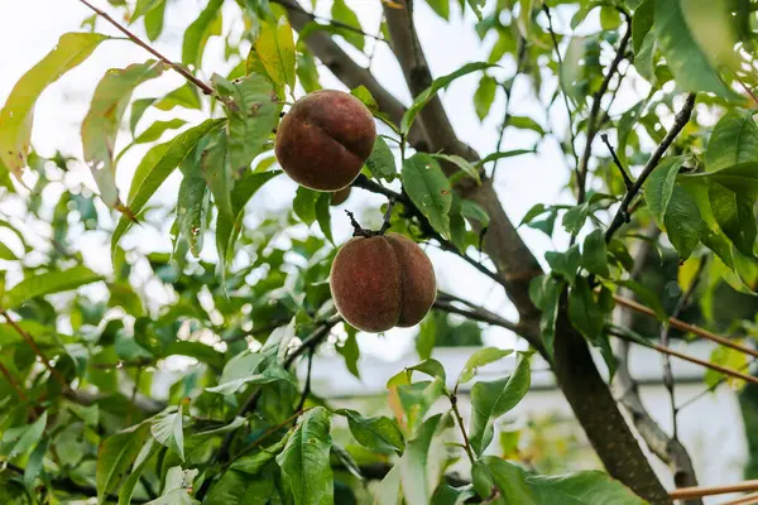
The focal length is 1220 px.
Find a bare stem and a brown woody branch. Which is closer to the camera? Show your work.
Bare stem: at (651, 164), depth ≈ 74.0 cm
Brown woody branch: at (596, 112), depth ≈ 92.1 cm
Comparison: 74.0 < 92.1
Closer to the camera: bare stem
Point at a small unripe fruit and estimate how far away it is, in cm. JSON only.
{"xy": [383, 283], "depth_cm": 76.6}
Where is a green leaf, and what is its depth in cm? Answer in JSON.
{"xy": [111, 123], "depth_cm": 61.6}
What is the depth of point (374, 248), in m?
0.777
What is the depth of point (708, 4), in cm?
52.1
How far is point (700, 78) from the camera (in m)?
0.539
